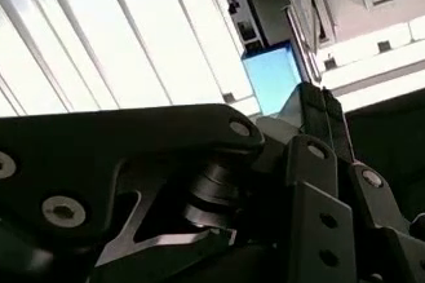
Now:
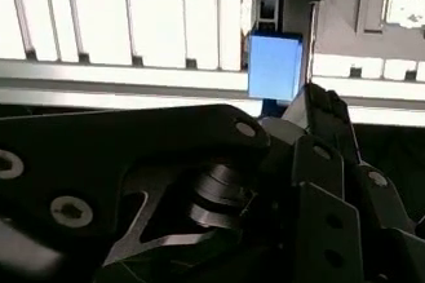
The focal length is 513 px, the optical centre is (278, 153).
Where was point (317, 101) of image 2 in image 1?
[311, 100]
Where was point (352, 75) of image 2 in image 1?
[381, 50]
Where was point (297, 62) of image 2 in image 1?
[293, 68]
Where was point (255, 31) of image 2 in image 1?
[245, 55]
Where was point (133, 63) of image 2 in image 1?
hidden
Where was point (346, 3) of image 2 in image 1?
out of view
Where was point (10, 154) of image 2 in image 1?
on the gripper
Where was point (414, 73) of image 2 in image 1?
out of view
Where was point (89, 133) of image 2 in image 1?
on the gripper
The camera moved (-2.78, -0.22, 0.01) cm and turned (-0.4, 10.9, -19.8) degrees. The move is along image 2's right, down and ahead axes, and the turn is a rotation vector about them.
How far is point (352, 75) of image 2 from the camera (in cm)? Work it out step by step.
In image 1: (381, 50)
Lens distortion: small
Corrected for the turn = (381, 50) rotated by (0.4, -10.9, 19.8) degrees = (313, 73)
Disparity in x = 313 - 352 = -39 px
Pixels from centre = 313 - 278 = 35 px
Depth = (focal length * move right - pixels from centre * move ahead) / disparity = (513 * (-2.78) - 35 * 0.01) / (-39) = (-1426.14 - 0.35) / (-39) = -1426.49 / (-39) = 36.6 cm
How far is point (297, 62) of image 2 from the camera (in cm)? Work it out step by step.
In image 1: (293, 68)
Lens distortion: small
Corrected for the turn = (293, 68) rotated by (0.4, -10.9, 19.8) degrees = (226, 57)
Disparity in x = 226 - 297 = -71 px
Pixels from centre = 226 - 278 = -52 px
Depth = (focal length * move right - pixels from centre * move ahead) / disparity = (513 * (-2.78) - (-52) * 0.01) / (-71) = (-1426.14 - (-0.52)) / (-71) = -1425.62 / (-71) = 20.1 cm
